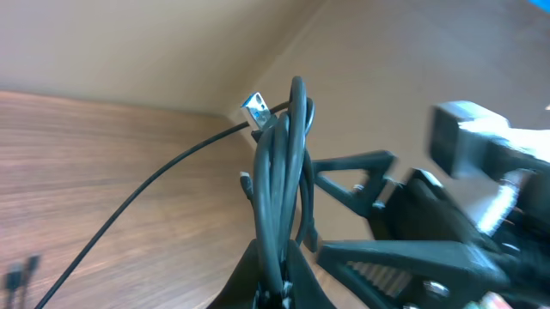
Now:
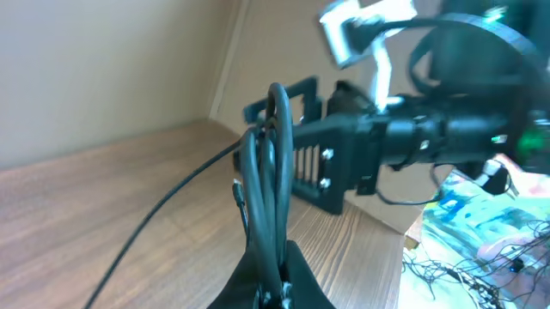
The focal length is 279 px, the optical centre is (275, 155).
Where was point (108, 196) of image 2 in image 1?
[109, 157]
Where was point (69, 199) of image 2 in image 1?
[70, 145]
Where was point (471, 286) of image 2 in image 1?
out of view
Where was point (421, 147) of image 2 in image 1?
moved
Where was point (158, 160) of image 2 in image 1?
[168, 140]
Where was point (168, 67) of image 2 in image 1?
[213, 57]
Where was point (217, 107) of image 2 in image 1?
[240, 111]
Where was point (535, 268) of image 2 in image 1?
out of view
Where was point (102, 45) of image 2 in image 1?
[165, 13]
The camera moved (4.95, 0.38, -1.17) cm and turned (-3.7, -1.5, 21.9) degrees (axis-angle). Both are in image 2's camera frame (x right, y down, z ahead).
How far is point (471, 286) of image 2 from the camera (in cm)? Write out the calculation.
In image 1: out of view, so can't triangulate
Estimated depth ≈ 217.1 cm
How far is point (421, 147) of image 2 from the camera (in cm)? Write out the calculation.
In image 1: it moved, so can't triangulate
Estimated depth ≈ 20.8 cm
